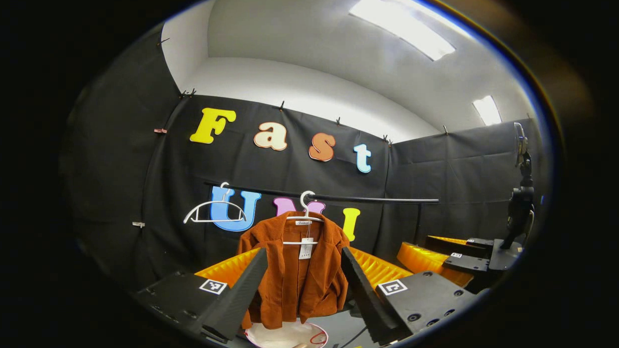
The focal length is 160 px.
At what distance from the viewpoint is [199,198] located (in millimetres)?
824

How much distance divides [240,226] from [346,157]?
95.1 centimetres

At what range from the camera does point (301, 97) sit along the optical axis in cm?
176.9

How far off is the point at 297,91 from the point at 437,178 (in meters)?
1.867

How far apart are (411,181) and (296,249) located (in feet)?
2.974

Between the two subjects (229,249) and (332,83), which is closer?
(229,249)

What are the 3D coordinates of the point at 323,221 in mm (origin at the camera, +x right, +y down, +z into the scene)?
(48, 181, 507)

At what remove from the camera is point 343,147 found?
124.3 cm

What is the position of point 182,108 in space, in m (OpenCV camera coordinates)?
(-1.056, -0.629, 0.913)

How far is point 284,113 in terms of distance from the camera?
1.190m

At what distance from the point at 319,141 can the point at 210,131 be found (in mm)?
826

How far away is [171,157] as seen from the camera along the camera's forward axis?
0.808 meters

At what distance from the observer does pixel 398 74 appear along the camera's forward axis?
5.234ft

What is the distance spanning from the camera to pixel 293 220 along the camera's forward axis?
481 mm

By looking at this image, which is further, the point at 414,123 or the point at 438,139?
the point at 414,123

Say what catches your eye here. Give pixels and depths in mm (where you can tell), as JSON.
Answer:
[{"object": "black rail", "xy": [380, 199]}, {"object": "round white hamper", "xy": [265, 337]}, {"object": "rust-orange corduroy jacket", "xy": [295, 275], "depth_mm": 455}, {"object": "empty white hanger", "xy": [213, 211]}]

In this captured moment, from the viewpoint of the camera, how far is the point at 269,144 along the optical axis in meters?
1.071

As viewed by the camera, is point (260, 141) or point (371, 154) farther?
point (371, 154)
